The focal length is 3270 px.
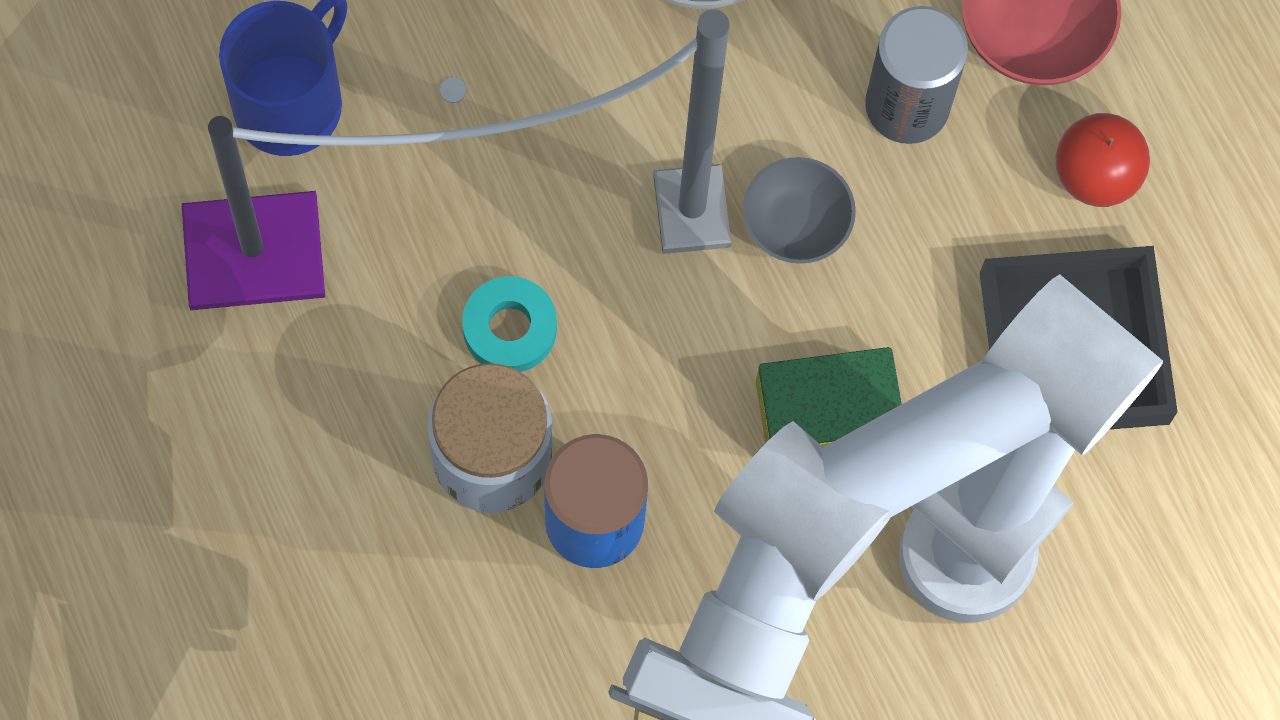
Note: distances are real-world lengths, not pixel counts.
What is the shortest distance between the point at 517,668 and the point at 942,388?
519 mm

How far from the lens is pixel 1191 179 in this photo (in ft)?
8.28

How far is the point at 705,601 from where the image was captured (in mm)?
2026

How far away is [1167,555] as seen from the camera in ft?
7.99

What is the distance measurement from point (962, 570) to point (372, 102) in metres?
0.59

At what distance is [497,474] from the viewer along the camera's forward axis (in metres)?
2.34

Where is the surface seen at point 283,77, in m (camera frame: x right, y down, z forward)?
(-0.276, -0.218, 2.526)

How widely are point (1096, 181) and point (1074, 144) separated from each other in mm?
33

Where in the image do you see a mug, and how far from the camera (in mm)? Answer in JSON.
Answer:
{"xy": [283, 71], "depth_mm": 2527}

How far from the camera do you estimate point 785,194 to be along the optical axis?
98.69 inches

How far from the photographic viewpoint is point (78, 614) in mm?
2400

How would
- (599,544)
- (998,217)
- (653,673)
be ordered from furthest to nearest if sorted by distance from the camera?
(998,217) → (599,544) → (653,673)

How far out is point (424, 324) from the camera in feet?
8.11

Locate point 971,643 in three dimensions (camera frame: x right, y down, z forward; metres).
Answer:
(0.245, 0.209, 2.410)

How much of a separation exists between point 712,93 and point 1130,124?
39.5cm

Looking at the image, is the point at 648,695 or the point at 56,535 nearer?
the point at 648,695

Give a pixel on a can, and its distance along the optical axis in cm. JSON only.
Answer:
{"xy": [915, 74], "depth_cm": 241.2}

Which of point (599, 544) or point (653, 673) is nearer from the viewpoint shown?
point (653, 673)

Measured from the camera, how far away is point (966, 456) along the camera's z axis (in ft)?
6.56
